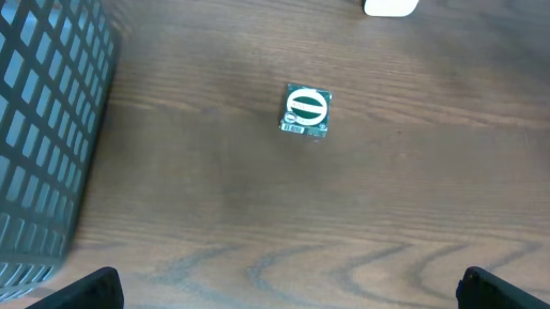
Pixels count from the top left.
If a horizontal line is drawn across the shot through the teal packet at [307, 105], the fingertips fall below it.
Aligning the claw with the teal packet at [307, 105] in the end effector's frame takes 2.8 cm right and 6.7 cm down.
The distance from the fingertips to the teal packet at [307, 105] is 40.6 cm.
